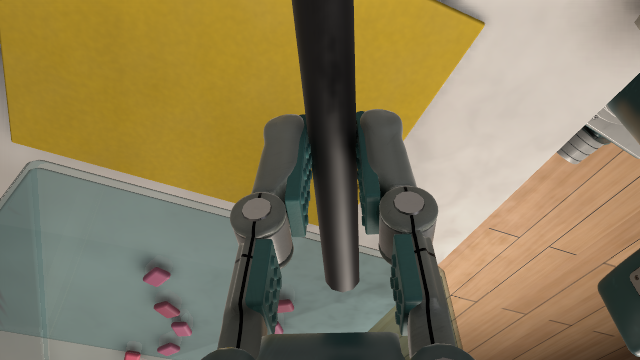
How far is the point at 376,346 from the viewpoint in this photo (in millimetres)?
64

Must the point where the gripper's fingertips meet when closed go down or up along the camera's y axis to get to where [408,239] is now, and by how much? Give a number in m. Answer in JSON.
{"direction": "down", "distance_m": 0.019}

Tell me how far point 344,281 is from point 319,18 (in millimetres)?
101

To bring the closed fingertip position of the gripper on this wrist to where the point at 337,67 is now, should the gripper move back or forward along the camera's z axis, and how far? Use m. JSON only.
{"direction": "back", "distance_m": 0.021}

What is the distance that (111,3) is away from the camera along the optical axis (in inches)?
10.05

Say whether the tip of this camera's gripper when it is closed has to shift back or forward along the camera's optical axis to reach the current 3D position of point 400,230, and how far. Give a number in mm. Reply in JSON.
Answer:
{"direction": "back", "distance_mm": 28}

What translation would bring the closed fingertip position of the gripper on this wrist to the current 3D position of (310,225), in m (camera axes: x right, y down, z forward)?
(-0.013, 0.049, 0.283)

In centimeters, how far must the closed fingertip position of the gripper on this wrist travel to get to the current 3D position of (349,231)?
3.2

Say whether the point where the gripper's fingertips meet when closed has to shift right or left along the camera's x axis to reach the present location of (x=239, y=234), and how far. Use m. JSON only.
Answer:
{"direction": "left", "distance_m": 0.022}

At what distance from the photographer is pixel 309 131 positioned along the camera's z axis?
116 mm

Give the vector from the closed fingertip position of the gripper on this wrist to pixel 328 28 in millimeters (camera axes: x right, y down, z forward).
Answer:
(-2, -26, -28)

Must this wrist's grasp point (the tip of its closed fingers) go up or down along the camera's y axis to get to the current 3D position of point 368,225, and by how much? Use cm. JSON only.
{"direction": "down", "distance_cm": 1.8}

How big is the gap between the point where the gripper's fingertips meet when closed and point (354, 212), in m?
0.03

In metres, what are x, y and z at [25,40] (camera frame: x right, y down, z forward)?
(-0.188, -0.089, 0.272)

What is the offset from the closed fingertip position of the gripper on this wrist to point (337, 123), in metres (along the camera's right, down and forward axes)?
(0.001, -0.008, -0.011)

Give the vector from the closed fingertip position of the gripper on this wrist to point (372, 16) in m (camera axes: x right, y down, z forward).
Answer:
(0.028, -0.093, 0.140)

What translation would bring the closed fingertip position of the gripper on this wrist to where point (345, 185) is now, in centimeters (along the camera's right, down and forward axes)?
(0.4, 0.8, 0.6)

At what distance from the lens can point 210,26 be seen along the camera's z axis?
0.868 feet
